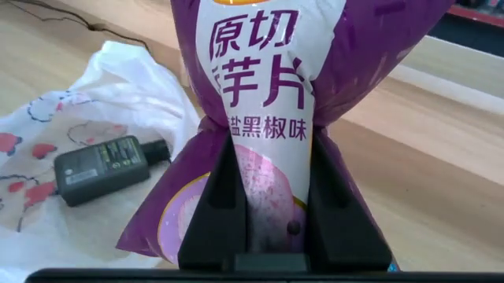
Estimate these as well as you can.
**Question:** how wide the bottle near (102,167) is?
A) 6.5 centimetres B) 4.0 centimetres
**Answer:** A

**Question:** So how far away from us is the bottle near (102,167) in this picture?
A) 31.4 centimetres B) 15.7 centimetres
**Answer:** A

